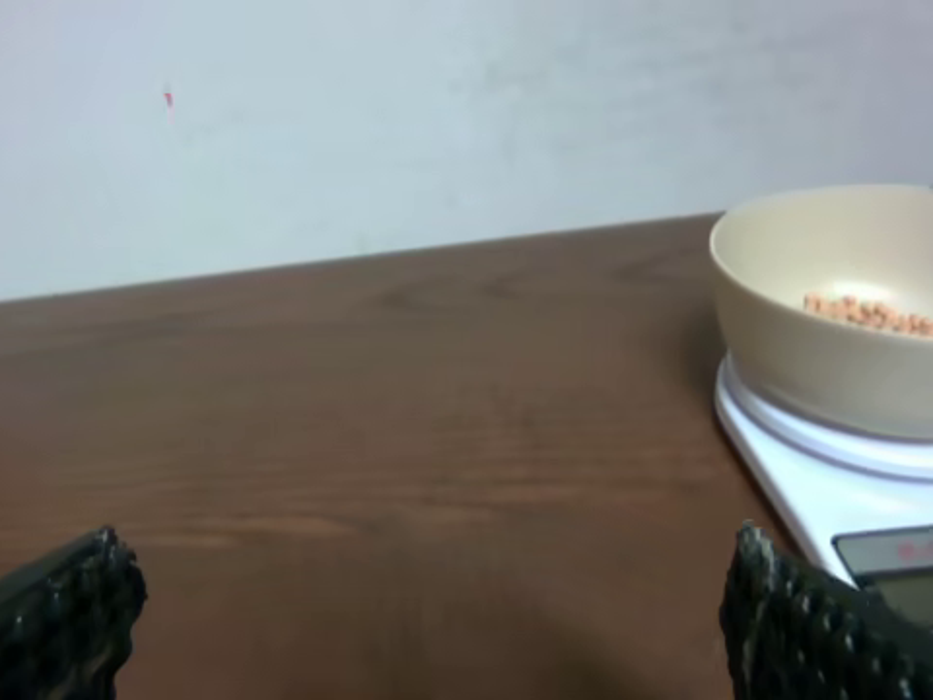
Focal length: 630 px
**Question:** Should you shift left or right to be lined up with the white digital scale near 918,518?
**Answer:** Right

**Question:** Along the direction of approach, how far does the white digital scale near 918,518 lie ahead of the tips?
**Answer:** 129 mm

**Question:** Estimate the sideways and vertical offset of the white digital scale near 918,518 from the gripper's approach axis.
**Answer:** 198 mm right / 102 mm down

